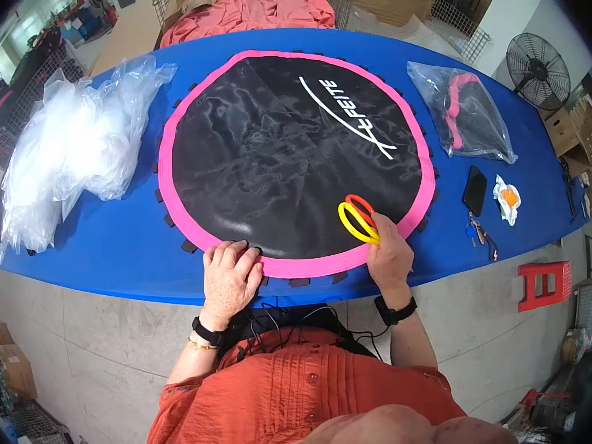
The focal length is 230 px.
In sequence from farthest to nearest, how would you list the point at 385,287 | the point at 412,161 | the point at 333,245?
the point at 412,161, the point at 333,245, the point at 385,287

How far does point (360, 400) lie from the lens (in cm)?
19.4

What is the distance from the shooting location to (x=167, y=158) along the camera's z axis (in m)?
0.496

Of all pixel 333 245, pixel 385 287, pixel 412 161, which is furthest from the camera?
pixel 412 161

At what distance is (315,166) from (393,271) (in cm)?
28.1

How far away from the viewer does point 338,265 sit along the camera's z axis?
43.9 centimetres

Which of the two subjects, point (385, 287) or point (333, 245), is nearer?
point (385, 287)

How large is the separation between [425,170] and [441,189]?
0.079 meters

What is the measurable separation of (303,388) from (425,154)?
23.22 inches

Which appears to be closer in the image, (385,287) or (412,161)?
(385,287)

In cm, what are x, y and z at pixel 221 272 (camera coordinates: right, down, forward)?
(-13.4, 9.0, 38.9)

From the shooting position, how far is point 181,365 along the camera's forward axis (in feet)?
1.080

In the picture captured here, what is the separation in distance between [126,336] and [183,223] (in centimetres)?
114.9

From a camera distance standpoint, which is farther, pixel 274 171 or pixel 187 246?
pixel 274 171

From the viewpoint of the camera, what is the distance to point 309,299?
1.685ft

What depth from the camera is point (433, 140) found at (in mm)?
555

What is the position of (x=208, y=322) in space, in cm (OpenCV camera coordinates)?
(-15.9, 18.4, 36.9)

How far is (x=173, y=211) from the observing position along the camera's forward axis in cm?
45.5

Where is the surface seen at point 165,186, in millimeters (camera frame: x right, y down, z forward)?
(-306, -86, 469)

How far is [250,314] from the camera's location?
0.489 meters

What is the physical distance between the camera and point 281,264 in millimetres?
440

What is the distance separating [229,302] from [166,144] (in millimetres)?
429

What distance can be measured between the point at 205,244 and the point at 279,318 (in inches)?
9.56
